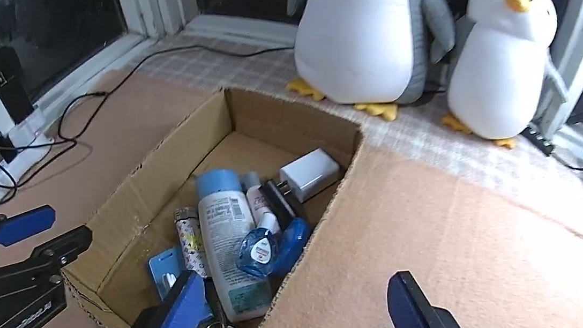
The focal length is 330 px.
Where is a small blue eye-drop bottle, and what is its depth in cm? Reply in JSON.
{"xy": [259, 249], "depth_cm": 24.8}
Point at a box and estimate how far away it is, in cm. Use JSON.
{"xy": [244, 131], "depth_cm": 38.1}
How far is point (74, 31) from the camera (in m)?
0.458
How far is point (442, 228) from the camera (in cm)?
30.2
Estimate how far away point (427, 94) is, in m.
0.441
